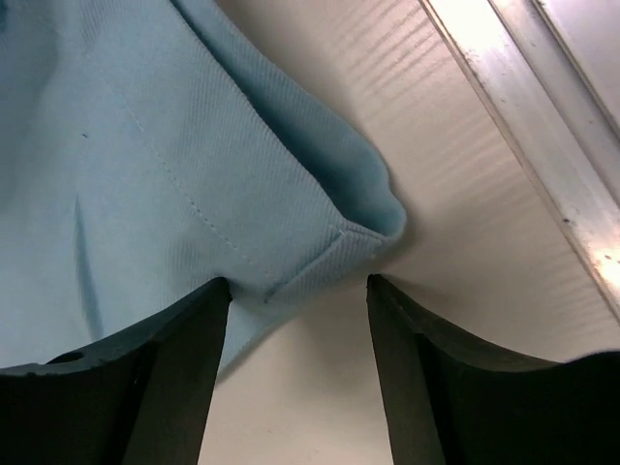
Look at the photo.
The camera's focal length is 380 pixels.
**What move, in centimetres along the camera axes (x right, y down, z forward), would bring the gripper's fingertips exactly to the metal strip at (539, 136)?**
7.6, -5.0, -3.1

